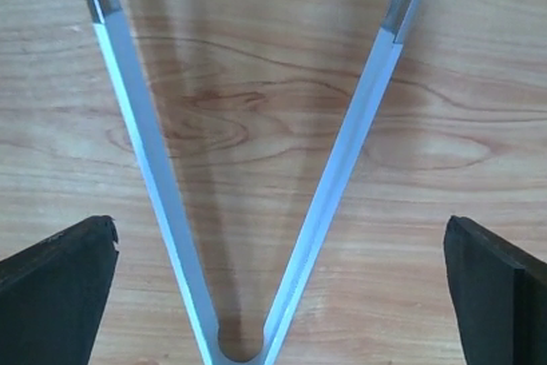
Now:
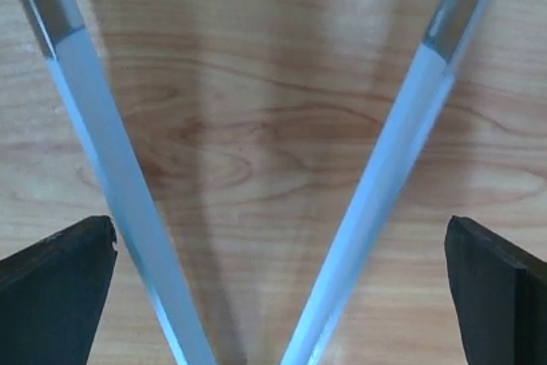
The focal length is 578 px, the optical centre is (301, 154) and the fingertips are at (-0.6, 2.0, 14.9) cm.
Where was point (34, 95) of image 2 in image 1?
[76, 67]
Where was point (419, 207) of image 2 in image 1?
[386, 171]
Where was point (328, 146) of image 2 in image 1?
[309, 114]
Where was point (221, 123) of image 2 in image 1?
[224, 93]
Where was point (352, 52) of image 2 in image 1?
[328, 37]
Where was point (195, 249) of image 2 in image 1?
[200, 204]
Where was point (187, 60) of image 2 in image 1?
[198, 41]
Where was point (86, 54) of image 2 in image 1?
[122, 34]
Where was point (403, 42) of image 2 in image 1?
[367, 29]
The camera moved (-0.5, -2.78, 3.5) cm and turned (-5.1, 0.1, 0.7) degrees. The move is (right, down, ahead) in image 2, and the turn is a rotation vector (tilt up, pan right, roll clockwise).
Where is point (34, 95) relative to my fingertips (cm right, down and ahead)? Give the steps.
Same point in image 1: (76, 67)
Lens distortion: small
With the camera's turn undone = (76, 67) rotated by (5.1, -0.1, -0.7) degrees = (70, 16)
Parallax in y = 16 - 95 = -79 px
Pixels from centre = 16 - 154 = -138 px
Depth = (focal length × move down - pixels from centre × move ahead) / parallax = (578 × (-2.78) - (-138) × 3.5) / (-79) = (-1606.84 - (-483)) / (-79) = -1123.84 / (-79) = 14.2 cm
Right of the camera = (x - centre x) × depth / focal length = (34 - 301) × 14.2 / 578 = -6.6 cm
Down from the camera = (y - centre y) × depth / focal length = (95 - 154) × 14.2 / 578 = -1.4 cm
From the fingertips = (right, down, depth) - fingertips = (-6.6, -1.4, 14.2) - (-0.6, 2.0, 14.9) = (-6.0, -3.4, -0.7) cm
Between the fingers? no
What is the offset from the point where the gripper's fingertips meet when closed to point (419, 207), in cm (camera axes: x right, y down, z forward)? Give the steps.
Same point in image 1: (386, 171)
Lens distortion: small
With the camera's turn undone = (386, 171) rotated by (5.1, -0.1, -0.7) degrees = (385, 118)
Parallax in y = 118 - 207 = -89 px
Pixels from centre = 118 - 154 = -36 px
Depth = (focal length × move down - pixels from centre × move ahead) / parallax = (578 × (-2.78) - (-36) × 3.5) / (-89) = (-1606.84 - (-126)) / (-89) = -1480.84 / (-89) = 16.6 cm
Right of the camera = (x - centre x) × depth / focal length = (419 - 301) × 16.6 / 578 = 3.4 cm
Down from the camera = (y - centre y) × depth / focal length = (207 - 154) × 16.6 / 578 = 1.5 cm
From the fingertips = (right, down, depth) - fingertips = (3.4, 1.5, 16.6) - (-0.6, 2.0, 14.9) = (4.0, -0.5, 1.7) cm
Between the fingers? maybe
